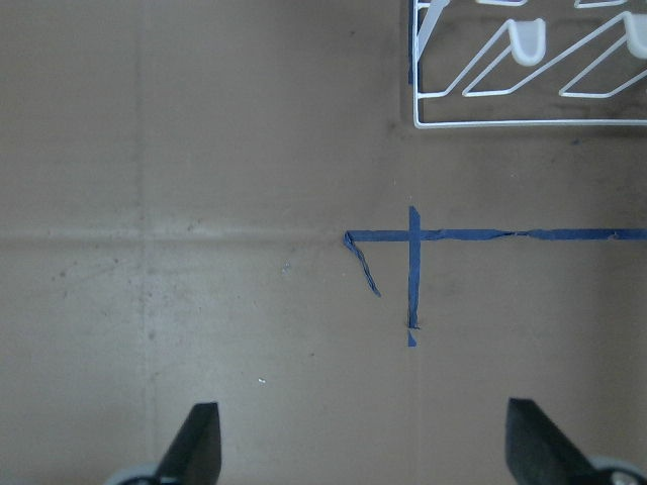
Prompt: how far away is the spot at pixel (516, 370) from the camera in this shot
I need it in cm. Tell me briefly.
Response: About 43.0 cm from the camera.

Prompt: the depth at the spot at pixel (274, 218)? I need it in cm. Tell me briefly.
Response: Around 43.3 cm.

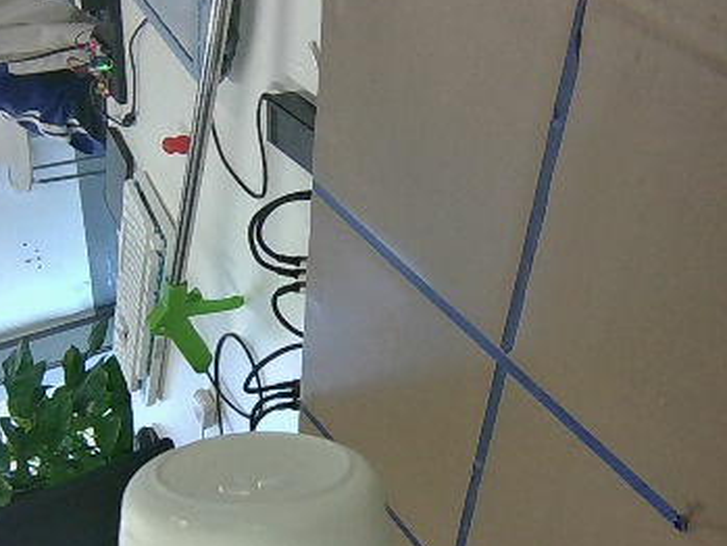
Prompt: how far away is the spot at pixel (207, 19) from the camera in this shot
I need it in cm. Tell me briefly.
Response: About 94.8 cm from the camera.

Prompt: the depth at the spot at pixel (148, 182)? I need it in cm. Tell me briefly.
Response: Around 129.9 cm.

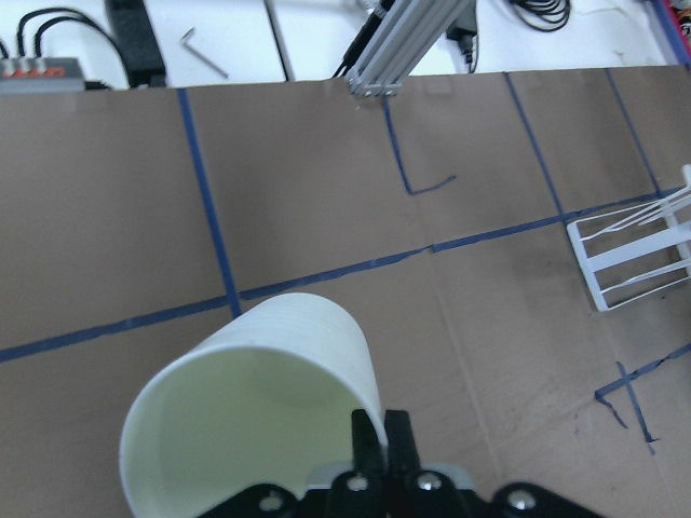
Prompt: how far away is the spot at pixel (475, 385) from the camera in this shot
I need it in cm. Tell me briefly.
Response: About 58.6 cm from the camera.

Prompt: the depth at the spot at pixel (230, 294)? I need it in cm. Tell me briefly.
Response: Around 50.5 cm.

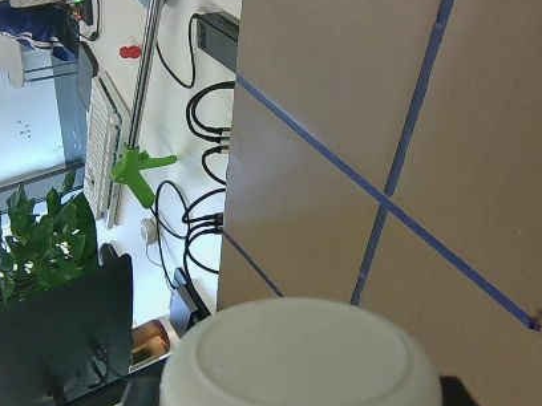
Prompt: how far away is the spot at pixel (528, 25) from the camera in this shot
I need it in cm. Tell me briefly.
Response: About 38.6 cm from the camera.

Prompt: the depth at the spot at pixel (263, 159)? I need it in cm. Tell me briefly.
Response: Around 69.3 cm.

